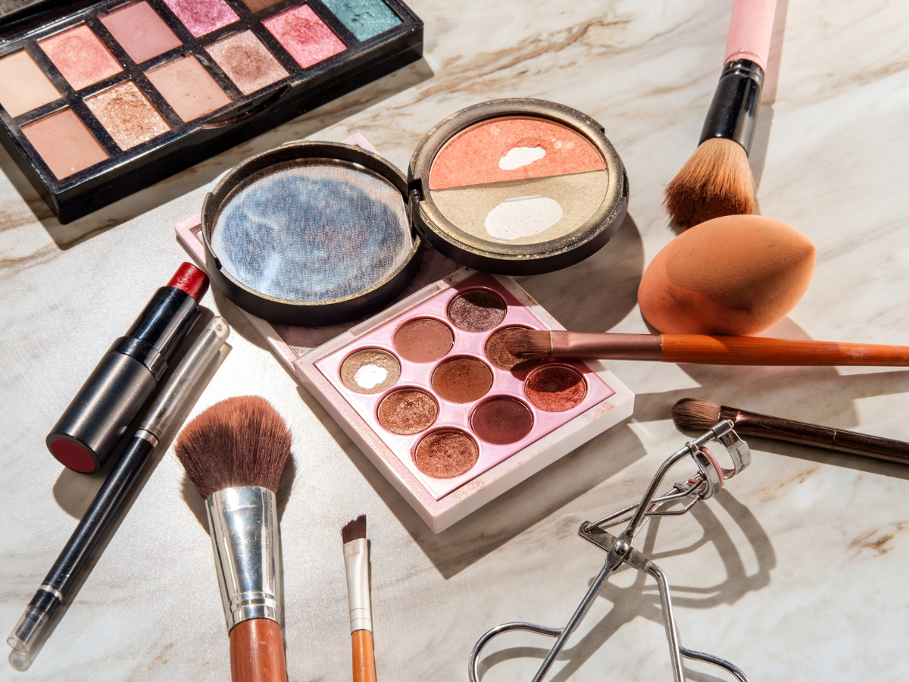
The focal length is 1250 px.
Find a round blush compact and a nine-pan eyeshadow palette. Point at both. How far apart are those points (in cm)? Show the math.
Round blush compact: pixel (386, 219), depth ~ 42.8 cm
Nine-pan eyeshadow palette: pixel (458, 394), depth ~ 39.6 cm
Gap across the image ~ 6.3 cm
Depth gap = 42.8 - 39.6 = 3.2 cm
Distance = sqrt(gap across the image**2 + depth gap**2) = sqrt(6.3**2 + 3.2**2) = 7.1 cm
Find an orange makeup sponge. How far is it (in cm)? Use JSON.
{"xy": [726, 277], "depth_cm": 37.6}
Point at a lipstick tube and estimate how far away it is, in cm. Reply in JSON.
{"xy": [126, 376], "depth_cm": 38.8}
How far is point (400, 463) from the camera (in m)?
0.379
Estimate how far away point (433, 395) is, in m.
0.395
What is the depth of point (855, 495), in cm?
39.3
